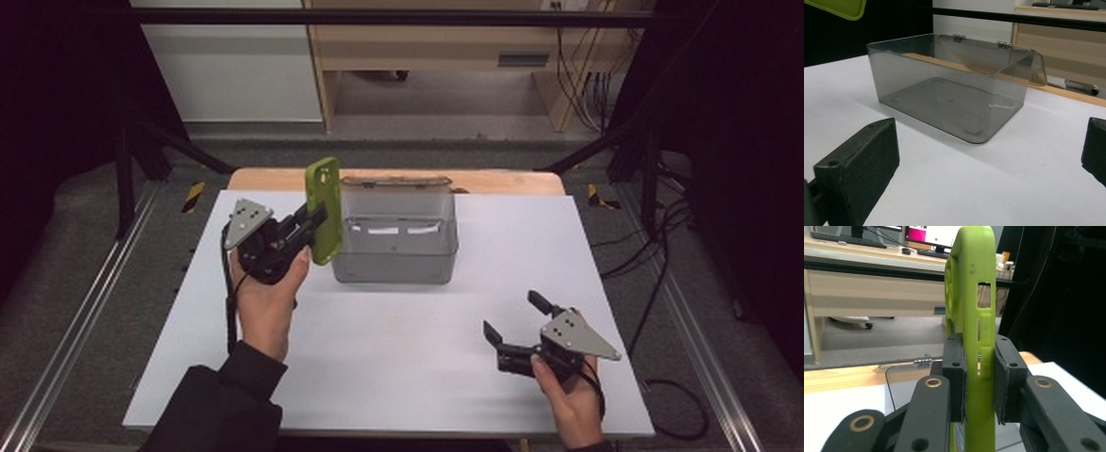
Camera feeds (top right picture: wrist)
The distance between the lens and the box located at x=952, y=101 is 25.9 centimetres.
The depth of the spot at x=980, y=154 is 25.5 centimetres.
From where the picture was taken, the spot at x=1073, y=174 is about 22.3 centimetres away.
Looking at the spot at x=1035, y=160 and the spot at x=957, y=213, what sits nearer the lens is the spot at x=957, y=213.
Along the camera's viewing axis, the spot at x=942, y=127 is 29.3 centimetres out.
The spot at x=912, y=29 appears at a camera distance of 134.8 centimetres.
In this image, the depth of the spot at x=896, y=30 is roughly 136.7 centimetres.
